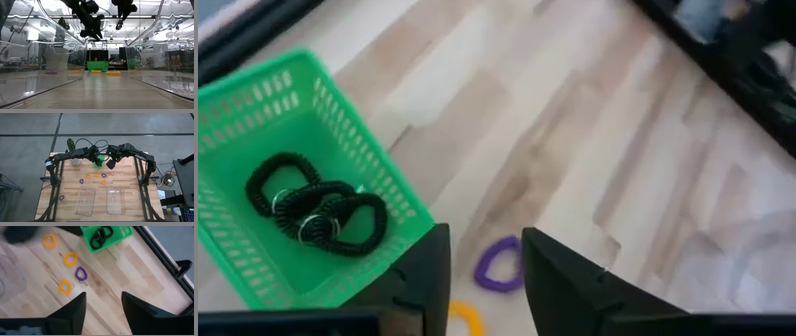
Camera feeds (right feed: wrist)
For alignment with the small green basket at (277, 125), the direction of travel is left.
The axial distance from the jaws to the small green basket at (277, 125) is 6.4 inches.
